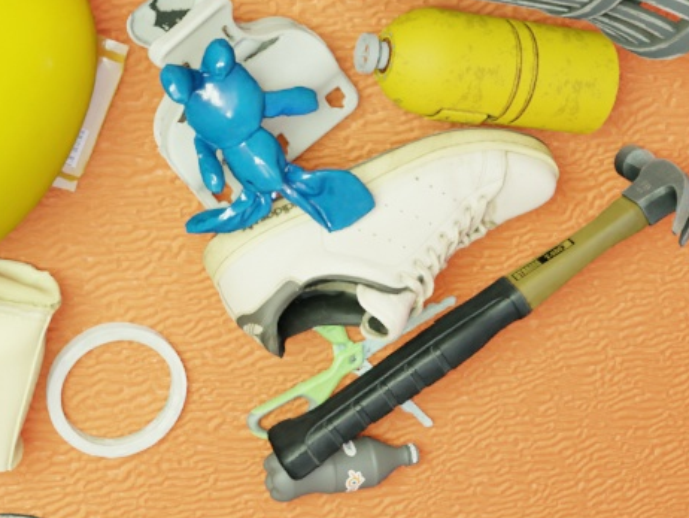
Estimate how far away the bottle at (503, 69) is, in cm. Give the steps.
Edges: (354, 52), (618, 89)
True size parallel to the image plane ≈ 17.2 cm
Apparent size = √((618 - 354)² + (89 - 52)²) = 267 px
Focal length ≈ 1370 px
Depth = focal length × true size / apparent size = 1370 × 17.2 / 267 = 88.3 cm
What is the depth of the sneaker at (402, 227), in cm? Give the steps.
Edges: (234, 319), (557, 167)
True size parallel to the image plane ≈ 22.8 cm
Apparent size = √((557 - 234)² + (319 - 167)²) = 357 px
Depth = focal length × true size / apparent size = 1370 × 22.8 / 357 = 87.5 cm
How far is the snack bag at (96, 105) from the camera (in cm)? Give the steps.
Edges: (117, 41), (66, 190)
True size parallel to the image plane ≈ 9.8 cm
Apparent size = √((117 - 66)² + (190 - 41)²) = 157 px
Depth = focal length × true size / apparent size = 1370 × 9.8 / 157 = 85.5 cm
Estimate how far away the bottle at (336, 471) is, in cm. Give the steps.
Edges: (265, 483), (418, 452)
True size parallel to the image plane ≈ 11.0 cm
Apparent size = √((418 - 265)² + (483 - 452)²) = 156 px
Depth = focal length × true size / apparent size = 1370 × 11.0 / 156 = 96.6 cm
